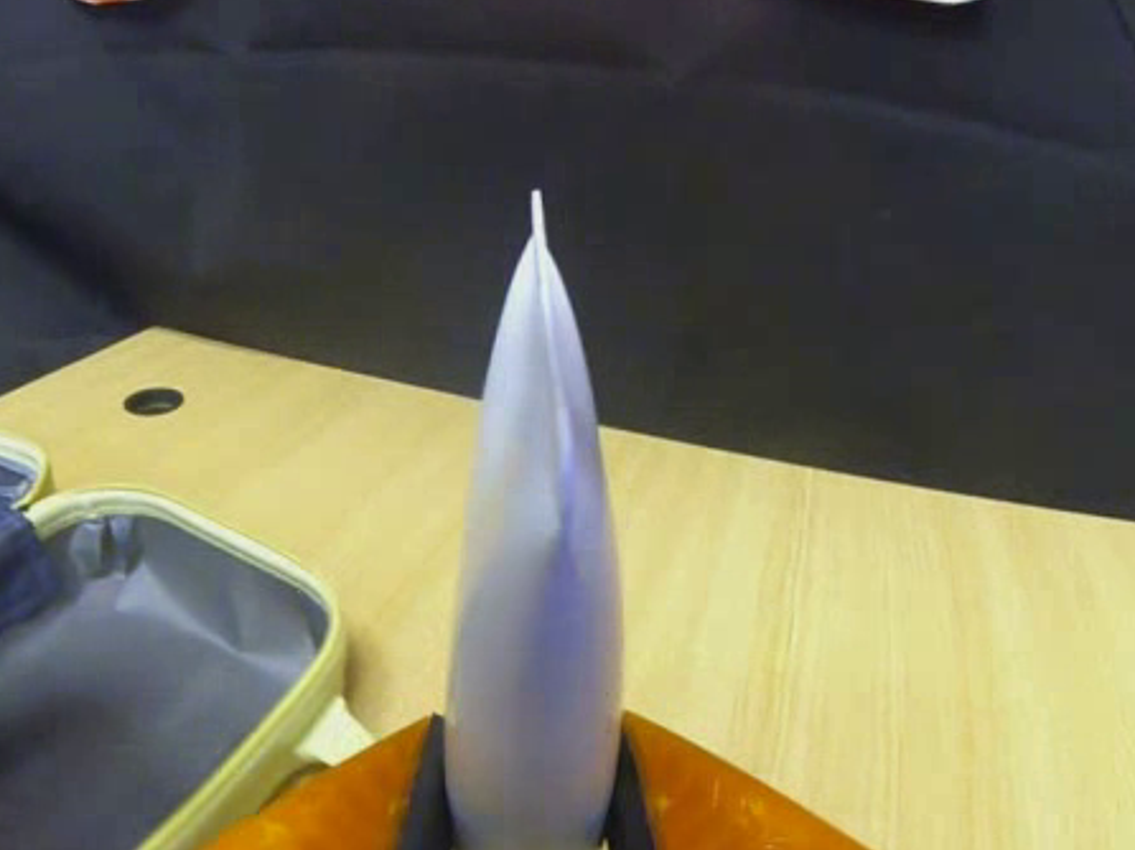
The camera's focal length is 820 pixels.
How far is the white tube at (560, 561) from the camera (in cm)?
10.5
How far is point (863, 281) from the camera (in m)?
0.490
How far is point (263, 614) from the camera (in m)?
0.387
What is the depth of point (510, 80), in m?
0.500
